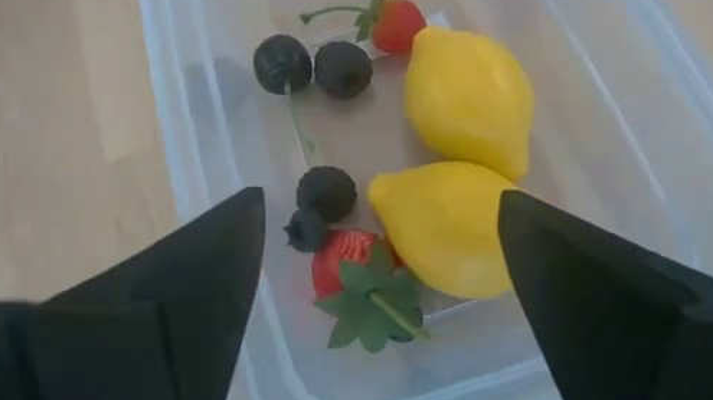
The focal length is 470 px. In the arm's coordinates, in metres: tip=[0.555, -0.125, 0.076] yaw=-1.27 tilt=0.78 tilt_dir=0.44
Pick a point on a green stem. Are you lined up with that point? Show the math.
Green stem: at (391, 311)
Going straight down, the gripper lands at: (390, 256)
Gap right in the image ≈ 0.000 m
Gap up in the image ≈ -0.017 m
Image right, in the arm's axes = (cos(yaw), sin(yaw)) = (cos(-1.27), sin(-1.27)) = (0.296, -0.955)
Image up, in the arm's axes = (-sin(yaw), cos(yaw)) = (0.955, 0.296)
Move = gap right × image right + gap up × image up = 0.000 × (0.296, -0.955) + (-0.017) × (0.955, 0.296) = (-0.016, -0.005) m
Target = tip + move = (0.555, -0.125) + (-0.016, -0.005) = (0.539, -0.130) m
Distance to move = √((-0.016)² + (-0.005)²) = 0.017 m
Lined up (within 0.02 m)? 0.017 < 0.02, so yes
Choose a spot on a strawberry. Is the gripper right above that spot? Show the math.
Strawberry: at (391, 22)
Going straight down, the gripper lands at: (390, 256)
Gap right in the image ≈ 0.005 m
Gap up in the image ≈ 0.098 m
Image right, in the arm's axes = (cos(yaw), sin(yaw)) = (cos(-1.27), sin(-1.27)) = (0.296, -0.955)
Image up, in the arm's axes = (-sin(yaw), cos(yaw)) = (0.955, 0.296)
Move = gap right × image right + gap up × image up = 0.005 × (0.296, -0.955) + 0.098 × (0.955, 0.296) = (0.095, 0.024) m
Target = tip + move = (0.555, -0.125) + (0.095, 0.024) = (0.650, -0.101) m
Distance to move = √(0.095² + 0.024²) = 0.098 m
Lined up (within 0.02 m)? 0.098 ≥ 0.02, so no
